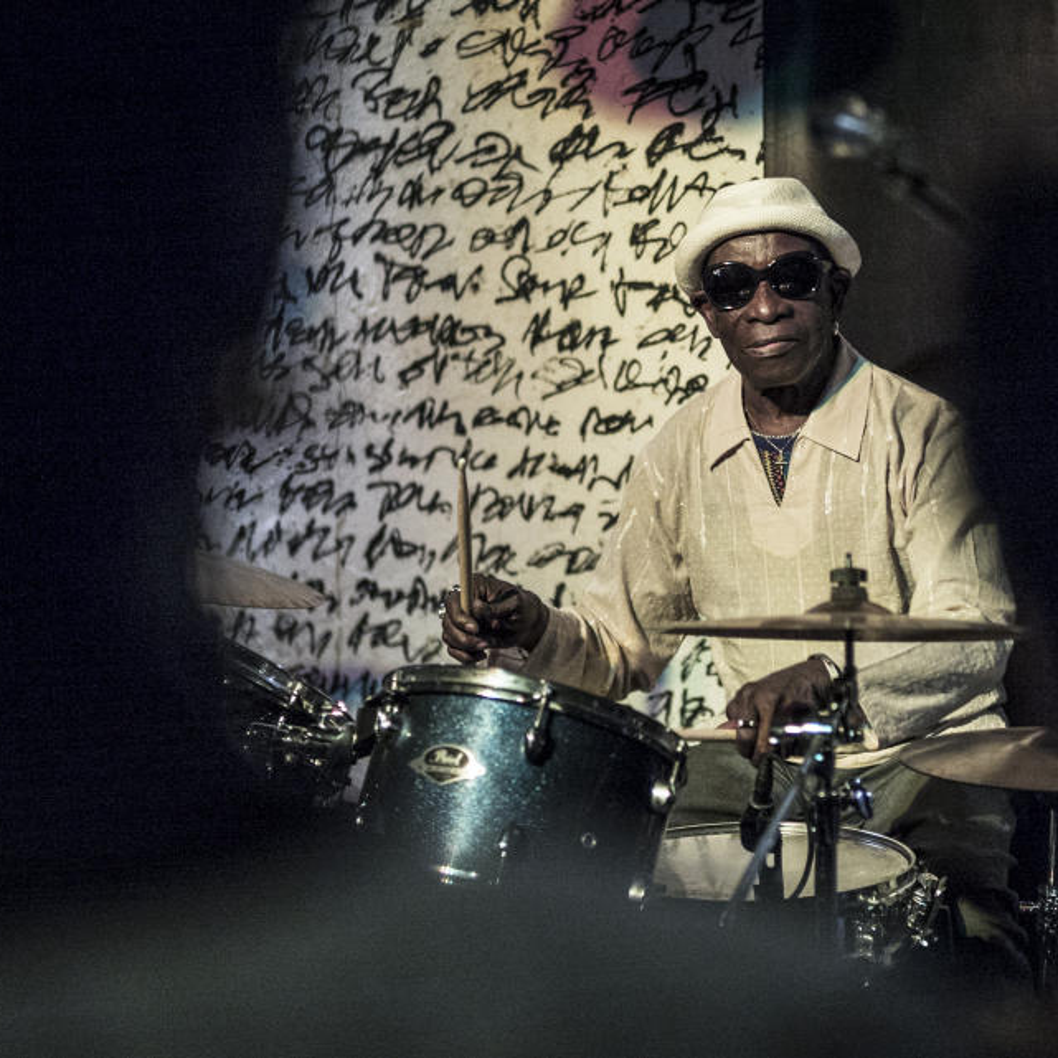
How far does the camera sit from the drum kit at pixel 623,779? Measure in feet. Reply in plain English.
Close to 7.9 feet.
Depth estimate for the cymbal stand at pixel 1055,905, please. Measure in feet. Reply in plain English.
About 8.8 feet.
